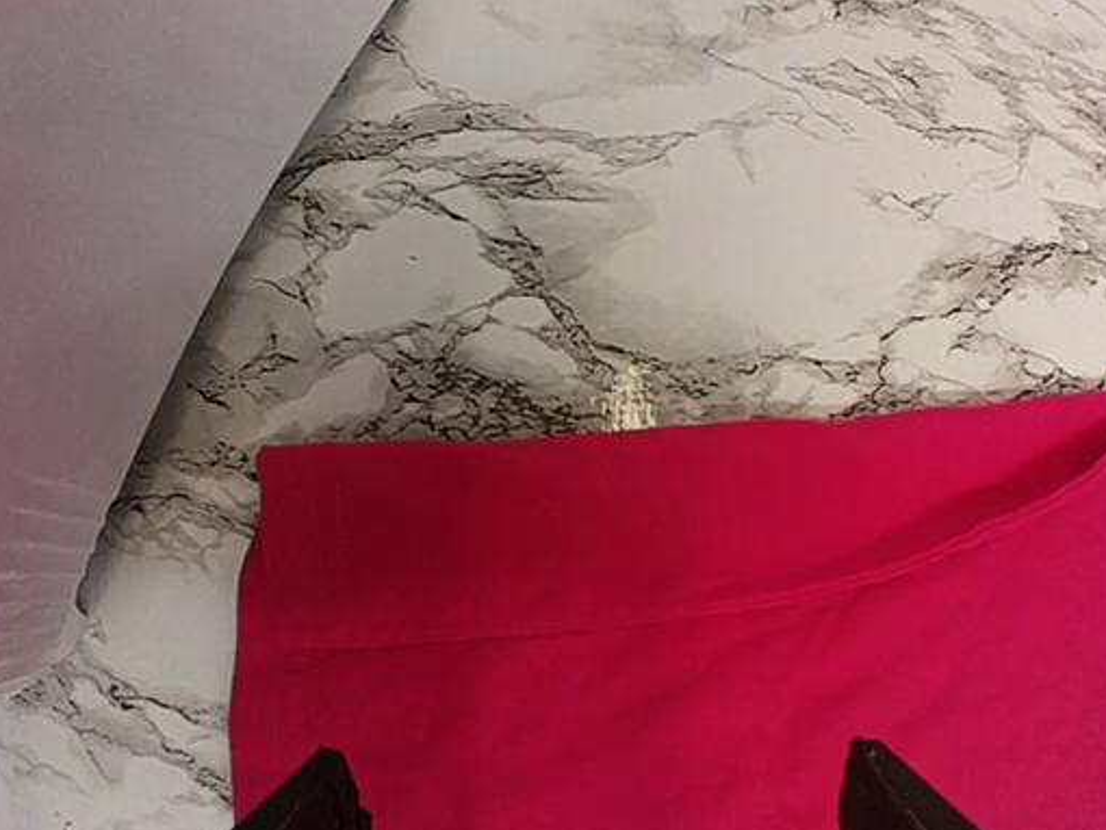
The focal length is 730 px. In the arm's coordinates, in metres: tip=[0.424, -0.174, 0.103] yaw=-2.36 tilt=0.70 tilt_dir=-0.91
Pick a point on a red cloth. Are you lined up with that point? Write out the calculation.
Red cloth: at (595, 664)
Where the gripper would land if it went straight down: (565, 701)
Error right in the image ≈ 0.008 m
Error up in the image ≈ 0.010 m
Image right, in the arm's axes = (cos(yaw), sin(yaw)) = (cos(-2.36), sin(-2.36)) = (-0.710, -0.704)
Image up, in the arm's axes = (-sin(yaw), cos(yaw)) = (0.704, -0.710)
Move = error right × image right + error up × image up = 0.008 × (-0.710, -0.704) + 0.010 × (0.704, -0.710) = (0.001, -0.013) m
Target = tip + move = (0.424, -0.174) + (0.001, -0.013) = (0.425, -0.187) m
Distance to move = √(0.001² + (-0.013)²) = 0.013 m
Lined up (within 0.02 m)? 0.013 < 0.02, so yes
